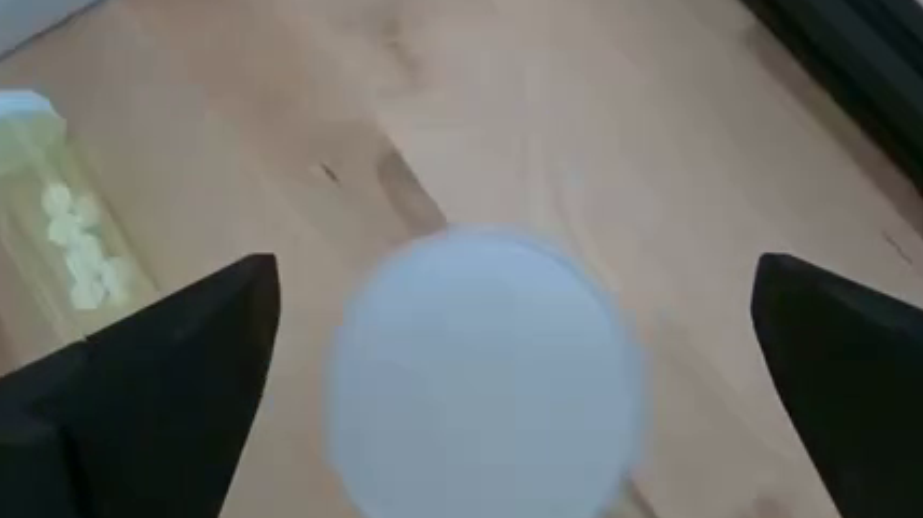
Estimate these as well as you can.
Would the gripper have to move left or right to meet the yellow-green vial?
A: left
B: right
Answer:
A
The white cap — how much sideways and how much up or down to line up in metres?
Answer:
0.007 metres to the left, then 0.005 metres down
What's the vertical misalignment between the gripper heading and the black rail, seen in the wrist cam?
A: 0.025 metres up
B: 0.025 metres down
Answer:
A
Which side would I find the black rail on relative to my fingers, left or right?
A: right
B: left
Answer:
A
